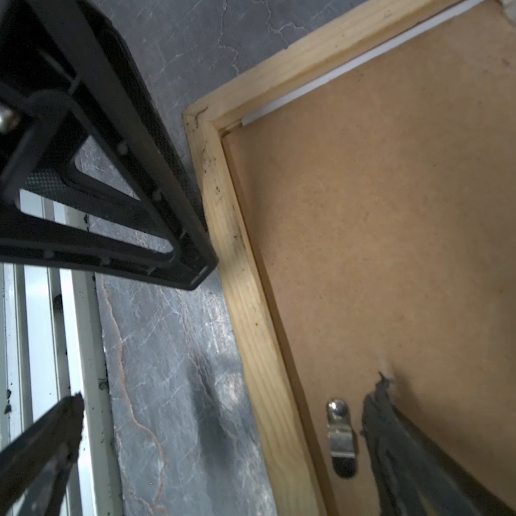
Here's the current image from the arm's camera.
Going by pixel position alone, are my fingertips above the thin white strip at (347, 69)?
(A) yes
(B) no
(B)

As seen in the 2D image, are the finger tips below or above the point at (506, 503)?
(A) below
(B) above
(B)

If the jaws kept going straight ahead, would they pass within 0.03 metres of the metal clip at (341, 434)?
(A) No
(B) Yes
(A)

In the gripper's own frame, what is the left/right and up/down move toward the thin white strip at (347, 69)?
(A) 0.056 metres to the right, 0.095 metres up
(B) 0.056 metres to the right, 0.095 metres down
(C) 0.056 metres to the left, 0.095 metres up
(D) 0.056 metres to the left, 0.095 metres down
(A)

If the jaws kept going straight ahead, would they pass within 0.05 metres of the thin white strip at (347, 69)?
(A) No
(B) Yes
(A)

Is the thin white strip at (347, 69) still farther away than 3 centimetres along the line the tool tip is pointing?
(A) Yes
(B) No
(A)

